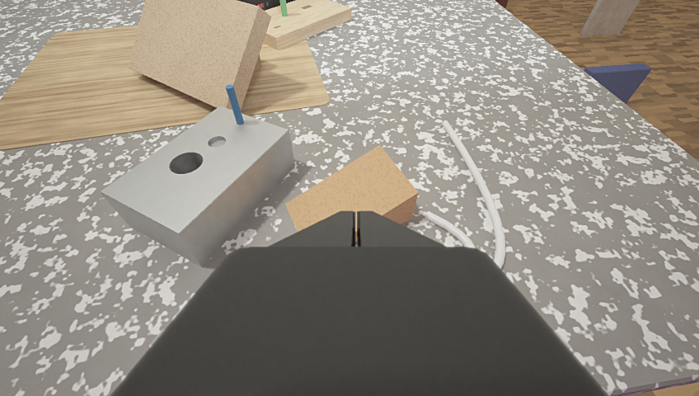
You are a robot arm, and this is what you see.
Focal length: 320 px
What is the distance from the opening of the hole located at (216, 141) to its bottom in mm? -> 4
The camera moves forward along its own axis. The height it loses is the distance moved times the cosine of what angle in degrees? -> 41
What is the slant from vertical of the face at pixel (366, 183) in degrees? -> 69
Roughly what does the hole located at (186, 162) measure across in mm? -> 24
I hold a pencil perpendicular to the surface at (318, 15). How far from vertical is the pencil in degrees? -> 1
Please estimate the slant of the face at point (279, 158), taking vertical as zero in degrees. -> 0
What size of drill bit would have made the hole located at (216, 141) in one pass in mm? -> 14
